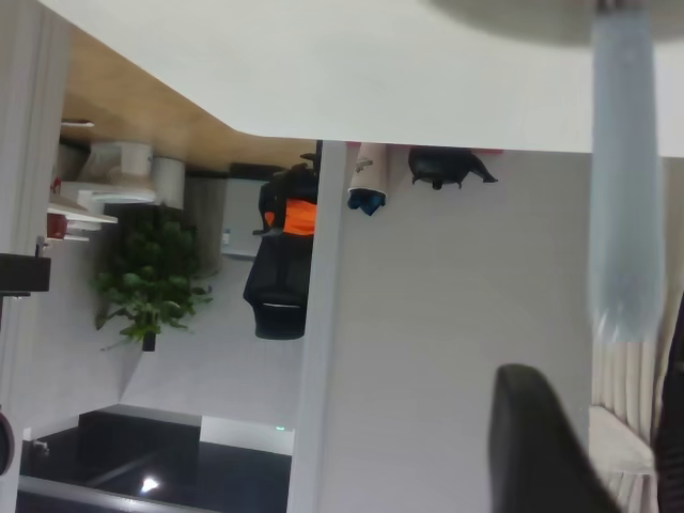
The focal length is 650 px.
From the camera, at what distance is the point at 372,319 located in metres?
1.647

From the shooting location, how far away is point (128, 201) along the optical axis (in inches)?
235.26

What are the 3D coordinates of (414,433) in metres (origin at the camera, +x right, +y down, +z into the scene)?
(0.158, 0.411, 1.593)

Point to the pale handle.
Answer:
(625, 171)

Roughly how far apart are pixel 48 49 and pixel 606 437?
1.956 metres

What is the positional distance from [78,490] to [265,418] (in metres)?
1.902

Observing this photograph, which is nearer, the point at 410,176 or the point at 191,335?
the point at 410,176

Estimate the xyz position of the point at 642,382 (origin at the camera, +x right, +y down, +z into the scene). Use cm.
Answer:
(54.1, 21.7, 121.7)

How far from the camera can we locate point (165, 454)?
617.9cm

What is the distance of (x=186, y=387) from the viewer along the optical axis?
243.81 inches

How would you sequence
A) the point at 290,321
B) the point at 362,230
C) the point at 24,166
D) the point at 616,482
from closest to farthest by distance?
the point at 616,482 → the point at 362,230 → the point at 24,166 → the point at 290,321

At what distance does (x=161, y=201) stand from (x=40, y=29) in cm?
415.6

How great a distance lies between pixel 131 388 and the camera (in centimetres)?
642.0

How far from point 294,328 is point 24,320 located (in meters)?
2.182

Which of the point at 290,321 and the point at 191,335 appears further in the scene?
the point at 191,335

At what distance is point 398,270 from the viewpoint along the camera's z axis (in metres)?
1.632

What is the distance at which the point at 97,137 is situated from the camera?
5544mm

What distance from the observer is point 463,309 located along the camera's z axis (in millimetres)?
1571
